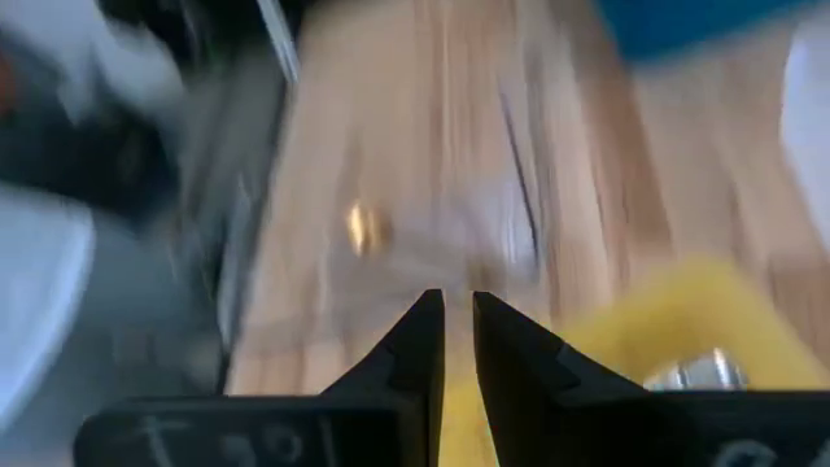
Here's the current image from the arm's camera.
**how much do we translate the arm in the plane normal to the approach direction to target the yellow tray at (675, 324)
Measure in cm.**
14.9 cm to the right, 9.2 cm down.

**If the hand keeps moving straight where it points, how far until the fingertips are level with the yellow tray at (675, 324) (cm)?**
13.2 cm.

